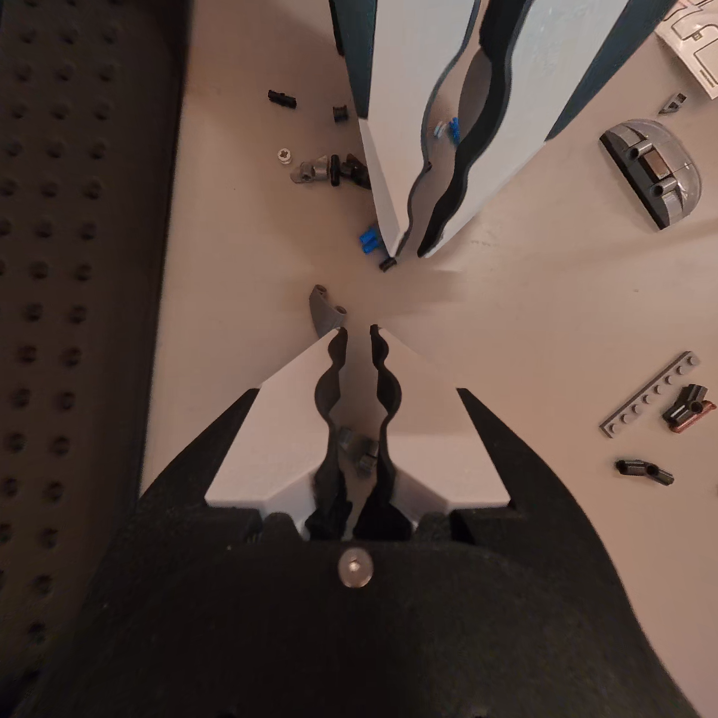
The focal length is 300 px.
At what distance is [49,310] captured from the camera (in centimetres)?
15.3

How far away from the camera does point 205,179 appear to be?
17.9 cm

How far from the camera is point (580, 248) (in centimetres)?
17.2

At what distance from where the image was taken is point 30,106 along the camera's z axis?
0.162 metres

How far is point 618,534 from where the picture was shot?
6.30 inches

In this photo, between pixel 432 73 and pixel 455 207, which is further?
pixel 455 207

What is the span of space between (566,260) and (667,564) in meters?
0.171

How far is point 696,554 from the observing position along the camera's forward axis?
159mm

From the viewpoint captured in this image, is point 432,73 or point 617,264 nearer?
point 432,73

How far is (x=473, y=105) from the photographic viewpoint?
124 millimetres

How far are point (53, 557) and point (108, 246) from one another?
6.09 inches

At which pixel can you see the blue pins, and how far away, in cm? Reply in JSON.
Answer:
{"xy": [368, 241], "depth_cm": 17.0}

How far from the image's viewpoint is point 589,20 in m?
0.080

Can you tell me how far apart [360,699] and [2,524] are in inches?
8.19

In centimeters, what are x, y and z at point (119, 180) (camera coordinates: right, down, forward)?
(-12.6, -9.4, 15.9)

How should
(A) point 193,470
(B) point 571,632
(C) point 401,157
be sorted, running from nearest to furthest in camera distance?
(B) point 571,632 → (A) point 193,470 → (C) point 401,157

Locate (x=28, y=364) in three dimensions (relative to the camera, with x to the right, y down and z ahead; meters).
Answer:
(-0.166, 0.003, 0.152)

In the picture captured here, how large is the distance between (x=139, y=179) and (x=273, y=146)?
76mm
